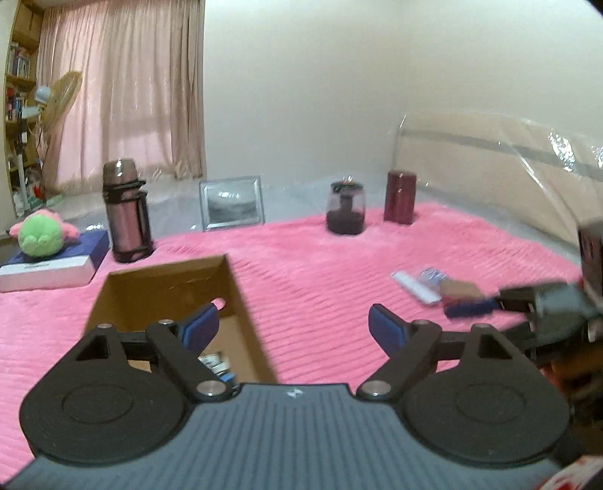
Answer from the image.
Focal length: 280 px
1. How far off is point (58,251) from whoever took this picture, in feet? Digits only.
1.9
2. How far off is point (421,162) from whoever took this picture, in feet? Digits only.
5.2
3. How far off is point (315,96) from whoever took this picture, in feet? Digits only.
4.8
4. How far off is point (255,139) from whoever took this picture, in feet? Digits only.
4.7
5. How far off is point (402,148) from whoever took this picture, in feet? Digits only.
5.7
6. How far off is point (165,227) from whoever took this picture, in feet? Digits only.
3.0
7. Let me know the depth of point (119,335). Give it in feet. Digits only.
0.3
8. How far apart are point (58,251) and point (255,139) in real space, point to point, in feet? Digits only.
3.7
